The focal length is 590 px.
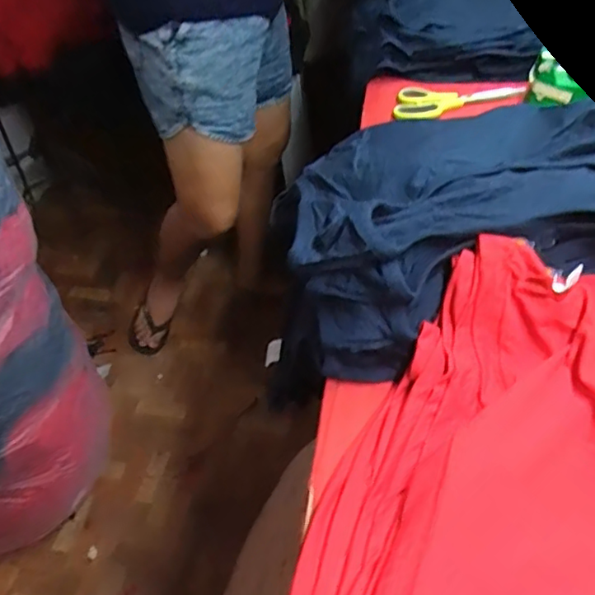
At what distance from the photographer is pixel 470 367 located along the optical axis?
1.575 feet

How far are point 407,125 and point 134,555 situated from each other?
107.7 cm

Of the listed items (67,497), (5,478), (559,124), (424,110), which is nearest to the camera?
(559,124)

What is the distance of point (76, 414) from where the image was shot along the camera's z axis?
1.26 m

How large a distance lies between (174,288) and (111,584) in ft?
2.48

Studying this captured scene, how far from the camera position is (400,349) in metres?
0.51

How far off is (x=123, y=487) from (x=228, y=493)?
25.5 cm

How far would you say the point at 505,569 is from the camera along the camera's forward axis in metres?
0.37

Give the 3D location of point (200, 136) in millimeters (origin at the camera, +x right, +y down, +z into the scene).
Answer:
(-189, -314, 1150)

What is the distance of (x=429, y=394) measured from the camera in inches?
18.41

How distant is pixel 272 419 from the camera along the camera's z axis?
4.862 feet

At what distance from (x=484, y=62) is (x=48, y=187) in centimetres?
170.0

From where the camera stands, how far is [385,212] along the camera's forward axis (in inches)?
20.75

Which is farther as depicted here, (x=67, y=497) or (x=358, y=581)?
(x=67, y=497)

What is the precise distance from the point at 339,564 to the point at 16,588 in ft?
3.78

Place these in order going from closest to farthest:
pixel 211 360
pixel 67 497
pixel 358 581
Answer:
pixel 358 581 < pixel 67 497 < pixel 211 360

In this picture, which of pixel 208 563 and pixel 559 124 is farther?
pixel 208 563

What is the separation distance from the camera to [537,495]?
1.297ft

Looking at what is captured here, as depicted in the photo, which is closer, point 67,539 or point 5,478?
point 5,478

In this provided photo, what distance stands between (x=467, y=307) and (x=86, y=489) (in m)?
1.11

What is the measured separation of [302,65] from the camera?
5.379 ft

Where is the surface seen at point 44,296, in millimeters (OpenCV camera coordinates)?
(-451, -2, 1050)

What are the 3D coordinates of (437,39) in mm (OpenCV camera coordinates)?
(207, -383, 873)
